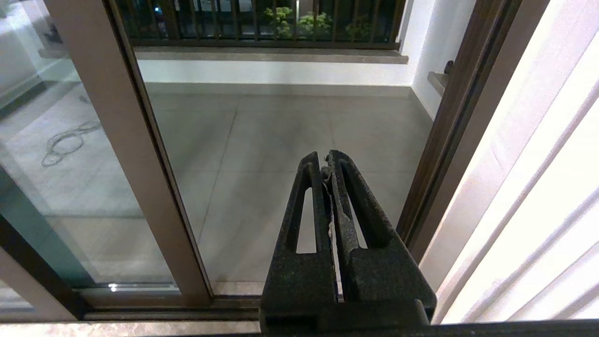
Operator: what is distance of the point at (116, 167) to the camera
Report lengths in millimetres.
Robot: About 593 mm from the camera.
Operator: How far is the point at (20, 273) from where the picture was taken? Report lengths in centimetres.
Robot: The point at (20, 273) sits about 76 cm away.
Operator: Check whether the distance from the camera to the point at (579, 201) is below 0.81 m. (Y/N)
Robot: Y.
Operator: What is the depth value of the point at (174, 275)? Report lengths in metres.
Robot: 0.84 m from the camera.
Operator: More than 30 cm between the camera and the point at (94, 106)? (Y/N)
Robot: Y.
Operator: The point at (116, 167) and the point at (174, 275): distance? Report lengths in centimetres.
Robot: Just about 39 cm.
